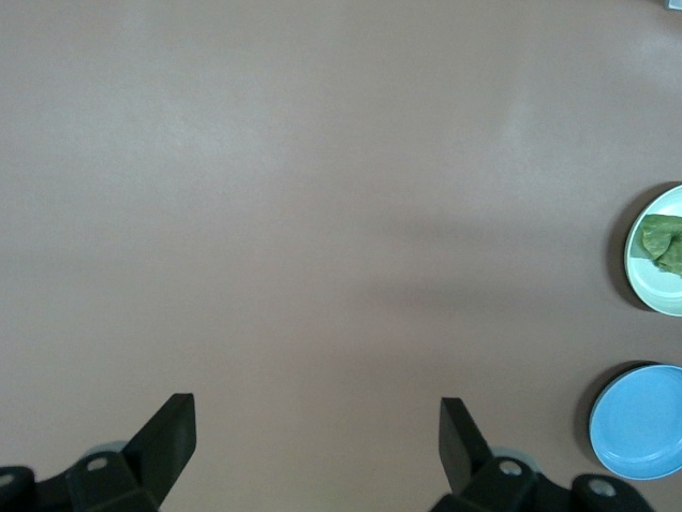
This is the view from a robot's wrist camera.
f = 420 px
Question: How far does the camera sit from the spot at column 27, row 264? Roughly is fine.
Answer: 577 millimetres

Question: From the camera, how far is the lettuce near column 665, row 243? Roughly is fine.
Answer: 585 millimetres

Question: Check whether the distance from the camera to the spot at column 639, row 24 exceeds 800 millimetres.
Answer: no

Question: Distance between the lettuce near column 665, row 243 and the spot at column 376, row 169 please
Roughly is fine.
Answer: 426 millimetres

Question: How far would I have to move to get from the spot at column 219, row 325 to the spot at column 535, row 99 in a straight line? Roughly is fine.
Answer: 549 millimetres

Question: Depth reading at the spot at column 242, row 127? Roughly is fine.
Answer: 560 millimetres

Question: If you measured straight from the spot at column 27, row 264 to the spot at column 242, row 127 with a ruler, what would you get? Roughly is fine.
Answer: 357 millimetres

